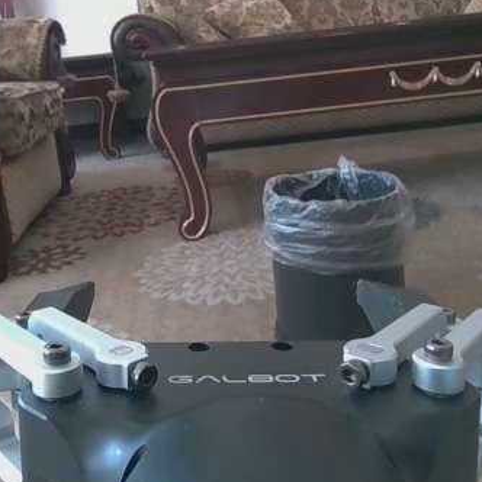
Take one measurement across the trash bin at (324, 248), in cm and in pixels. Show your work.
Actual size: about 20.0 cm
Endpoints: (272, 251), (404, 245)
Size in pixels = sqrt((404 - 272)^2 + (251 - 245)^2) = 132 px
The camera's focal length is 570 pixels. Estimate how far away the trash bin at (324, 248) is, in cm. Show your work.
Distance from the camera = focal length * actual size / size in pixels = 570 * 20.0 / 132 = 86.4 cm
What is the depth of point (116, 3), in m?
3.431
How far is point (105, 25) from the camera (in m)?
3.432
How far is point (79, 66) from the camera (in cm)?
264.5
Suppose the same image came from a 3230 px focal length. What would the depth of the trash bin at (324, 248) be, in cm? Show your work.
Distance from the camera = focal length * actual size / size in pixels = 3230 * 20.0 / 132 = 489.4 cm
